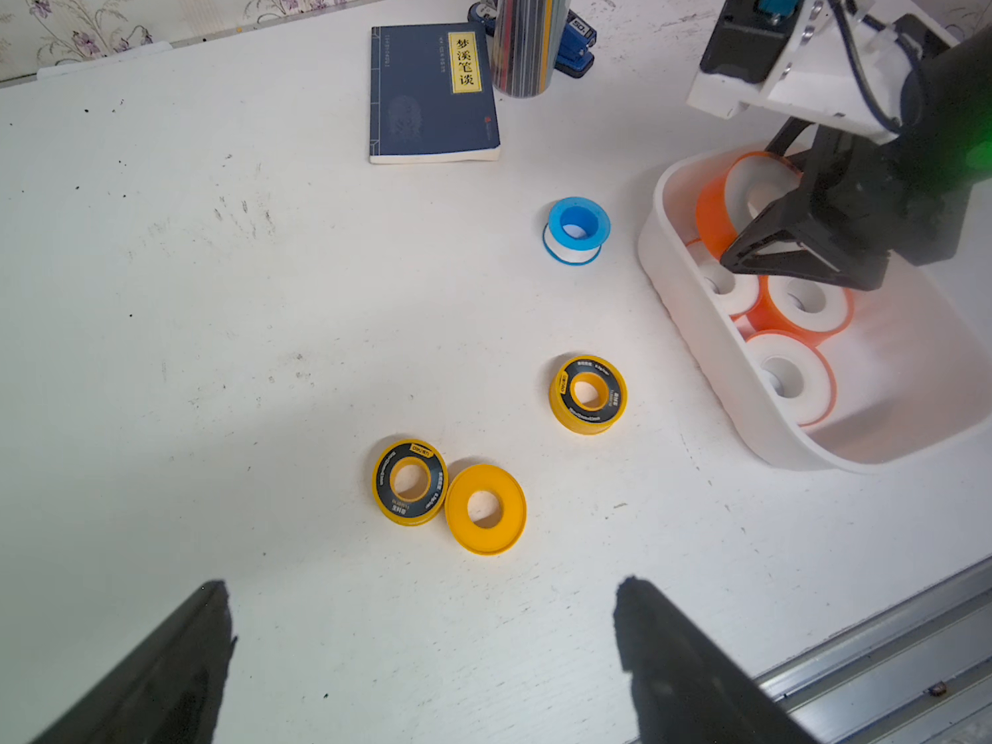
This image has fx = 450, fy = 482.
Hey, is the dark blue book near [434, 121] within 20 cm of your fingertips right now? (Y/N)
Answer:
N
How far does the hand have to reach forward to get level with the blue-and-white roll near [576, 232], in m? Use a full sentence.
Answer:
For the fingertips to be even with the blue-and-white roll near [576, 232], the arm must advance 0.350 m.
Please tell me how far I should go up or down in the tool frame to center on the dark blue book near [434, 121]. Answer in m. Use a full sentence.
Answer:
In the tool frame, the vertical correction needed to align with the dark blue book near [434, 121] is 0.077 m up.
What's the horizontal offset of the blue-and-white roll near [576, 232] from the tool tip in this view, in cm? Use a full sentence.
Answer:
To be in line with the blue-and-white roll near [576, 232], the fingertips should slide 12.6 cm to the right.
